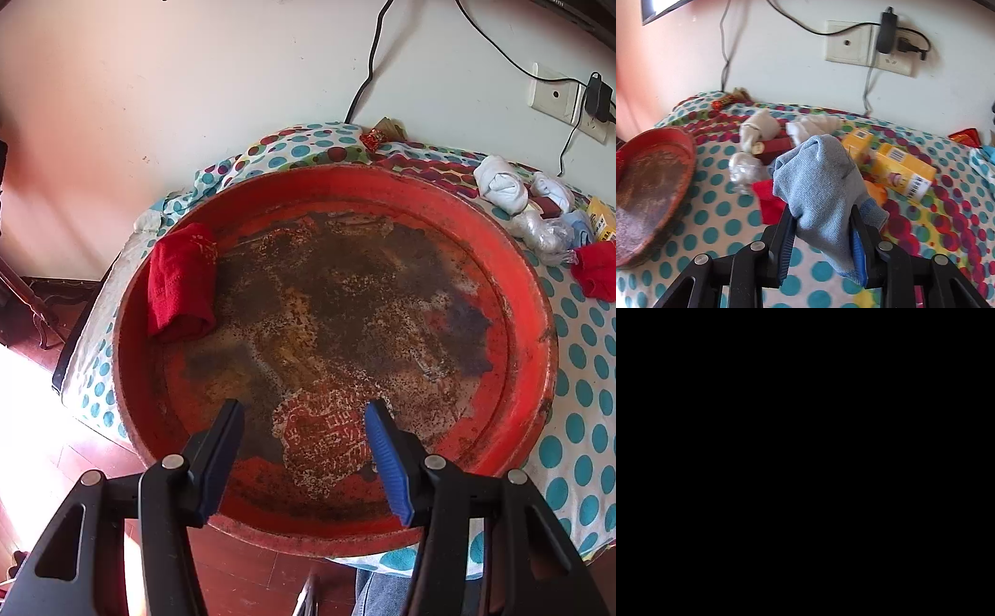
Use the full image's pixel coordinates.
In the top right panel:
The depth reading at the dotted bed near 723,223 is 22cm.
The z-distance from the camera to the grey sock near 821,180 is 10cm.
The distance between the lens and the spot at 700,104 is 42cm.
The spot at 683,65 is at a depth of 46cm.
